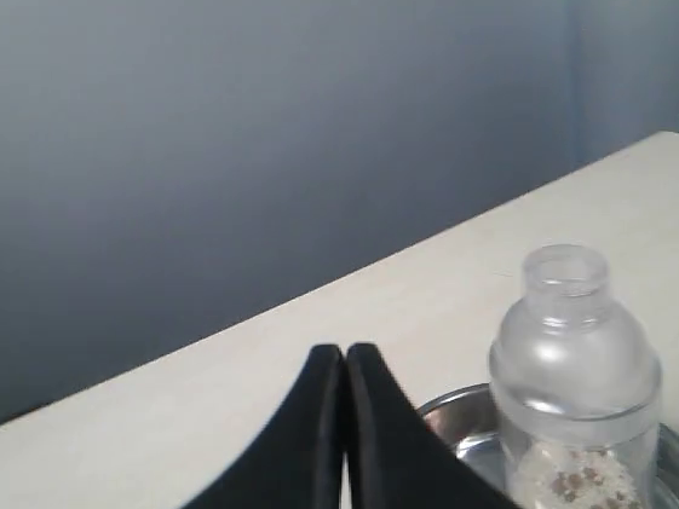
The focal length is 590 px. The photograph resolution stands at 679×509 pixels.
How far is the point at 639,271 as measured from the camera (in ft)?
2.07

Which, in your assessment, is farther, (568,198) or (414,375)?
(568,198)

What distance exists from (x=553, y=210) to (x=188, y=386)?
50.3cm

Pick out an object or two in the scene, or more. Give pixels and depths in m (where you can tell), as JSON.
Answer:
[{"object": "shaker bottle", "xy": [575, 391]}, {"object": "steel dish", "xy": [453, 409], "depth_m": 0.485}]

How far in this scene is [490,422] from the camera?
47.8cm

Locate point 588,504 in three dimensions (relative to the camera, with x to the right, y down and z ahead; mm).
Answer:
(135, 136, 333)

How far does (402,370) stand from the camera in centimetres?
57.2

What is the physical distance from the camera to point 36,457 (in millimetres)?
569

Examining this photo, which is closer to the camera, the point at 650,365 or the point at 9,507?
the point at 650,365

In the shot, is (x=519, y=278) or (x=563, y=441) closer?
(x=563, y=441)

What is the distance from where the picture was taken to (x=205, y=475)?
505 millimetres

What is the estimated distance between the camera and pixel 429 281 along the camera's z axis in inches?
27.54

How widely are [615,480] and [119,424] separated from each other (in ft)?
1.47

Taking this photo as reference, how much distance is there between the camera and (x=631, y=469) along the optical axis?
32.5 centimetres

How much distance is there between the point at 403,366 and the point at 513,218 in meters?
0.31

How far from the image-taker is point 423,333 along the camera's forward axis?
615 millimetres

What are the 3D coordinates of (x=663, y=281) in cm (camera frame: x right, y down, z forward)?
(32.7, 2.6, 61.0)

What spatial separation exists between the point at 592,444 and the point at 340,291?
0.43 metres
